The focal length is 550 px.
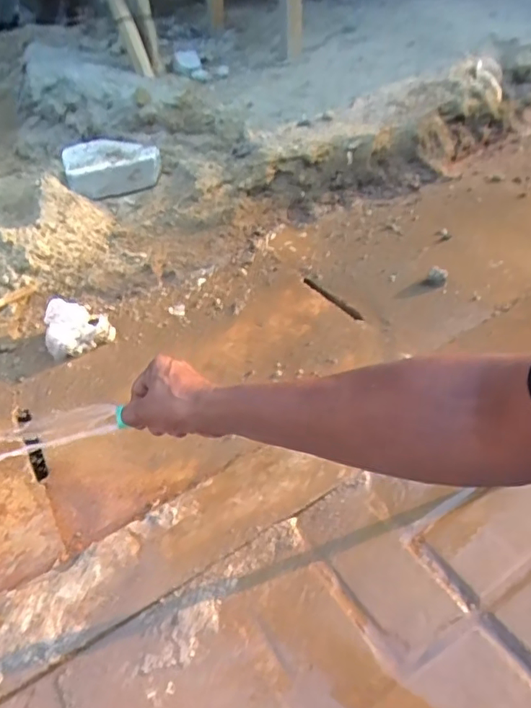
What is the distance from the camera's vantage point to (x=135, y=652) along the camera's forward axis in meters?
0.60

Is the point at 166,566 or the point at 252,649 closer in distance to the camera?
the point at 252,649

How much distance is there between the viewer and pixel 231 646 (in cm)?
59.3

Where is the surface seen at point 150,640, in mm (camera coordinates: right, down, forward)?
(-127, 317, 606)

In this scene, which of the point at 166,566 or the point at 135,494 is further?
the point at 135,494

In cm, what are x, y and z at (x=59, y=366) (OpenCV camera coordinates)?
(-36.6, 2.2, 97.2)

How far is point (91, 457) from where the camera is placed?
2.679ft

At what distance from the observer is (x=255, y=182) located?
1236 mm

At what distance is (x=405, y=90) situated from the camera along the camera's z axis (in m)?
1.19

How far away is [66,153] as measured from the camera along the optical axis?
128.7 centimetres

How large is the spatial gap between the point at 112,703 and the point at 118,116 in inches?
51.04

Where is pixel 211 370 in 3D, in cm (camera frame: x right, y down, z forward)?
(-9.2, 2.8, 94.0)

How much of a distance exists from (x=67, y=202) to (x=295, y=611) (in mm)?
918

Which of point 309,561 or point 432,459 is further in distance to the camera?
point 309,561

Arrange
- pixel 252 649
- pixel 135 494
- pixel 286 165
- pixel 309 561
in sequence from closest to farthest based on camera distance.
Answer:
pixel 252 649 → pixel 309 561 → pixel 135 494 → pixel 286 165

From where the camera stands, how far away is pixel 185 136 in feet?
4.42

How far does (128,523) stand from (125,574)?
9.0 centimetres

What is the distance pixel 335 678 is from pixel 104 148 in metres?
1.15

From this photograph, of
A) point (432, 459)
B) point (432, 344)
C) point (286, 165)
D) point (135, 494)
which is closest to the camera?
point (432, 459)

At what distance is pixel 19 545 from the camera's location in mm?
718

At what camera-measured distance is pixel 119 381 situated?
934mm

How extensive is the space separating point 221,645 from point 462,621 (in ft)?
0.85

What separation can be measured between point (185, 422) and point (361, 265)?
2.275 feet
